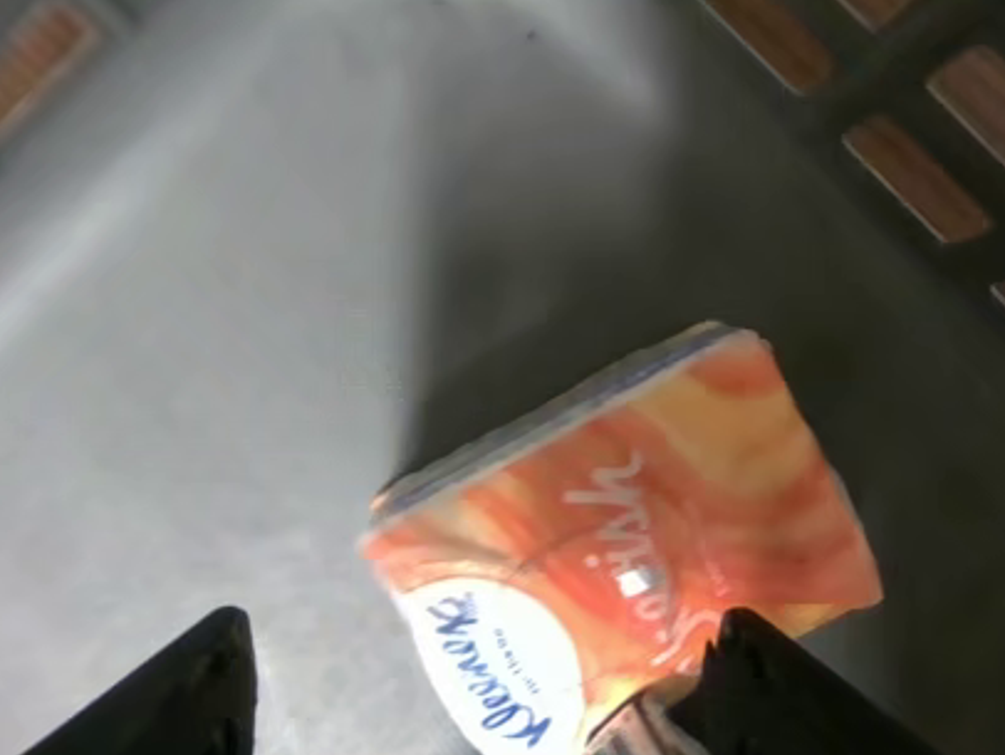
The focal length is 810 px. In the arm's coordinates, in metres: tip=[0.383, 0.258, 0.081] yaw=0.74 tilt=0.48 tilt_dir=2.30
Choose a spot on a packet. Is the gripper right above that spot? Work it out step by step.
Packet: pixel (642, 511)
Going straight down, the gripper lands at: (467, 592)
Gap right in the image ~ 0.027 m
Gap up in the image ~ 0.013 m
Image right, in the arm's axes = (cos(yaw), sin(yaw)) = (cos(0.74), sin(0.74)) = (0.738, 0.674)
Image up, in the arm's axes = (-sin(yaw), cos(yaw)) = (-0.674, 0.738)
Move = gap right * image right + gap up * image up = 0.027 * (0.738, 0.674) + 0.013 * (-0.674, 0.738) = (0.011, 0.028) m
Goal = tip + move = (0.383, 0.258) + (0.011, 0.028) = (0.394, 0.286) m
Distance to move = sqrt(0.011**2 + 0.028**2) = 0.030 m
Lined up (within 0.02 m)? 0.030 >= 0.02, so no
